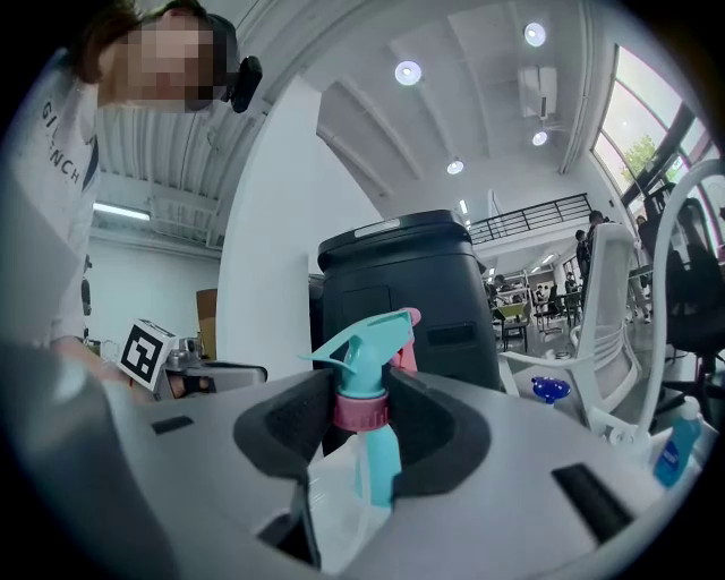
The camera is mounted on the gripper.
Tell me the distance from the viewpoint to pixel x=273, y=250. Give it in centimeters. About 45.0 centimeters.
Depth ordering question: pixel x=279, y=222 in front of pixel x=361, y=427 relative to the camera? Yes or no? no
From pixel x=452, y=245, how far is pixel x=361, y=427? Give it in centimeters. Around 47.2 centimeters.
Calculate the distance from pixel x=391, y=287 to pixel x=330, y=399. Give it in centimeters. Approximately 39.0 centimeters.
